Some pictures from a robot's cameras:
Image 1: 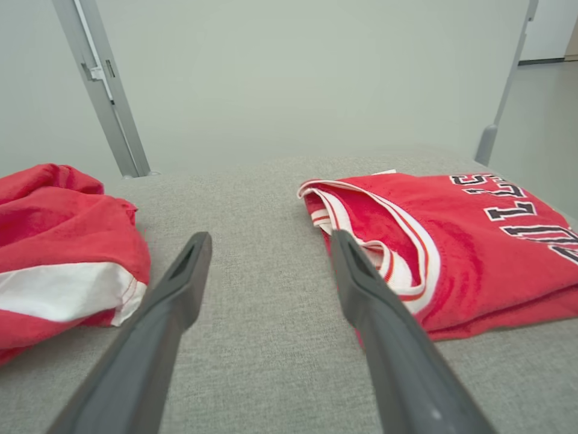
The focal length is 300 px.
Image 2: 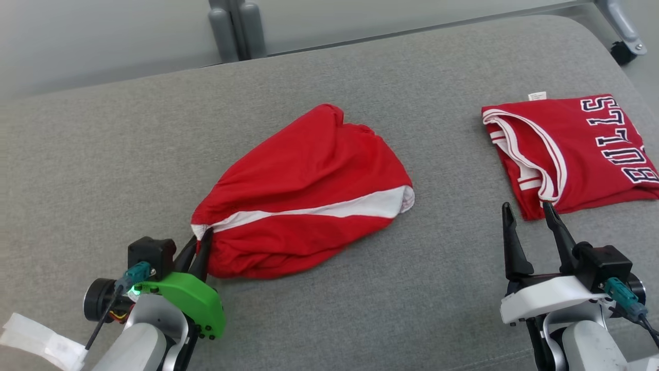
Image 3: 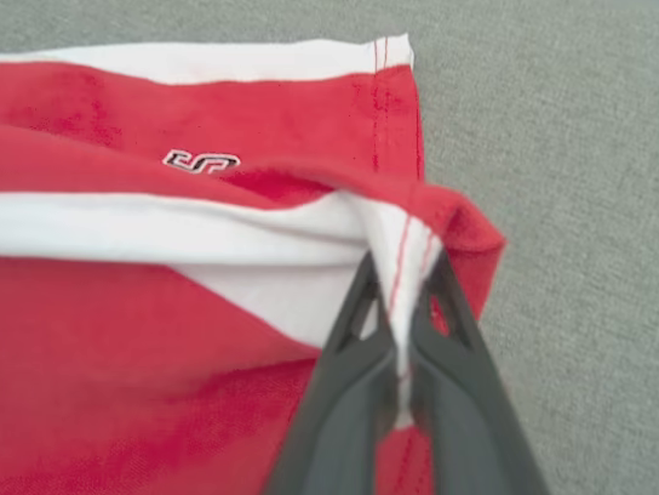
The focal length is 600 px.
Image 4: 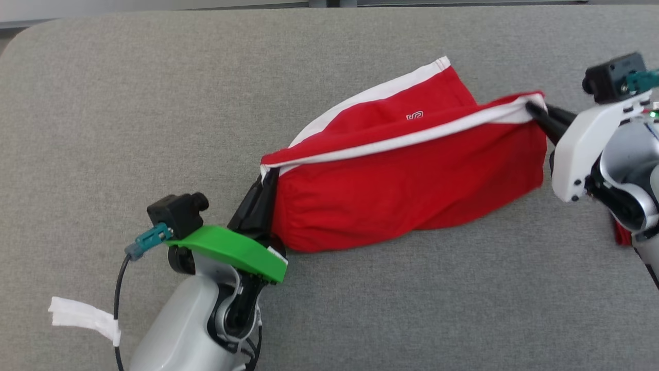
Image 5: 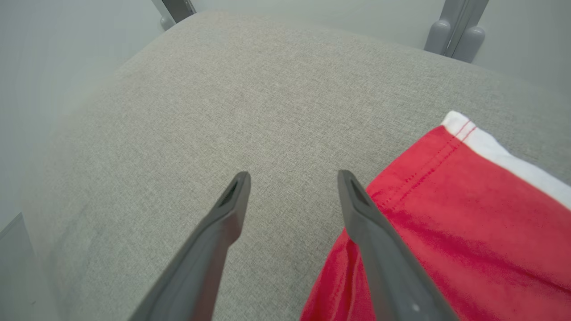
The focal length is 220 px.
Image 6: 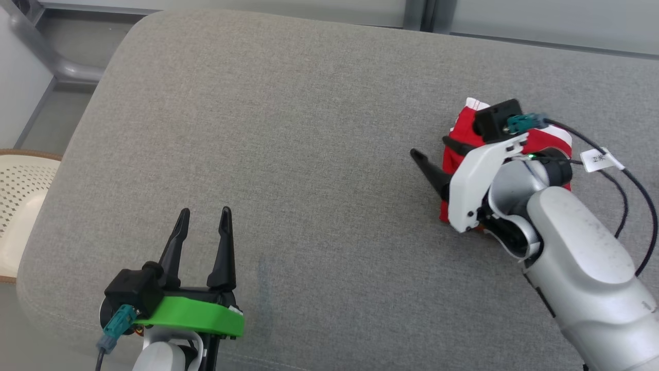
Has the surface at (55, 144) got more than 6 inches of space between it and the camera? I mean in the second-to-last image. Yep
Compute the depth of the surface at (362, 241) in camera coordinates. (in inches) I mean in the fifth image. 3.1 inches
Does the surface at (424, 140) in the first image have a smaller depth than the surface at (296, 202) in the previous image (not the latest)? Nope
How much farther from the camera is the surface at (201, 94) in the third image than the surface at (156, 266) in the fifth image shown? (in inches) 2.5 inches
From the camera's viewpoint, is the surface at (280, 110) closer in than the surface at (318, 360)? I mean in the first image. Nope
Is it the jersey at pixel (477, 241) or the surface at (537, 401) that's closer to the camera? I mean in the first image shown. The surface at (537, 401)
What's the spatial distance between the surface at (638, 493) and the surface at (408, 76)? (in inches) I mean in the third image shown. 7.1 inches
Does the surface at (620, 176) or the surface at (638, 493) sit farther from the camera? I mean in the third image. The surface at (620, 176)
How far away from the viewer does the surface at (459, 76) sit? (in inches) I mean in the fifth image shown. 8.9 inches
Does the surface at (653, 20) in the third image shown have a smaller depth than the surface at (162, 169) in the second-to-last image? Nope
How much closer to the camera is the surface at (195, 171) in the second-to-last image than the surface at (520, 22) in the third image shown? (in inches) 2.1 inches
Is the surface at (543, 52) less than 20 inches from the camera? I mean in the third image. Yep
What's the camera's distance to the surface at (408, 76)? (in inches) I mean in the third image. 10.0 inches
